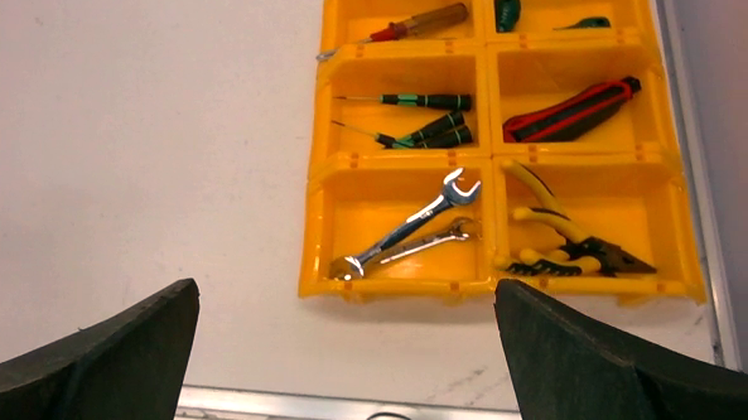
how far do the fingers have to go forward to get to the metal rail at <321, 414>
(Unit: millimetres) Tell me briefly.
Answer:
86 millimeters in the pointing direction.
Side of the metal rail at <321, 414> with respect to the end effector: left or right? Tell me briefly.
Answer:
Left, that's it.
